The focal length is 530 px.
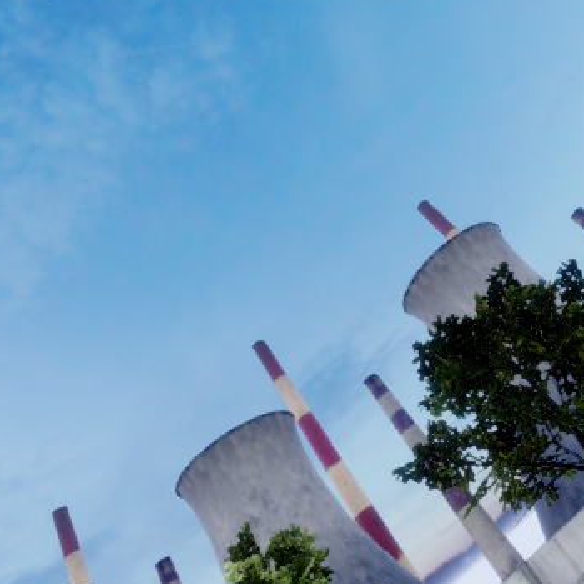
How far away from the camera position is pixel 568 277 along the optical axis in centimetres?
1830

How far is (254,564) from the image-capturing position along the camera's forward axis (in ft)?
59.0

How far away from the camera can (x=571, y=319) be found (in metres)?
14.3

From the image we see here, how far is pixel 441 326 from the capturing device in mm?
16432

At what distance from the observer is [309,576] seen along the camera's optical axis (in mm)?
17043

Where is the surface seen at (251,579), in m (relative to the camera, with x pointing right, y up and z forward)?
(-0.96, -8.13, 17.10)

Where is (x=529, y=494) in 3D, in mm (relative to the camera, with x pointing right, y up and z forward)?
(7070, -5776, 15783)

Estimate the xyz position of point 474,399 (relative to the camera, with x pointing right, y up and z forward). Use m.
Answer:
(5.46, -3.02, 15.60)

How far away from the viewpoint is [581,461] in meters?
16.4

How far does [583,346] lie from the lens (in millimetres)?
14042

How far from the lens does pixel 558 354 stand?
14229 mm

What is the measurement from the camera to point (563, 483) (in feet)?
245
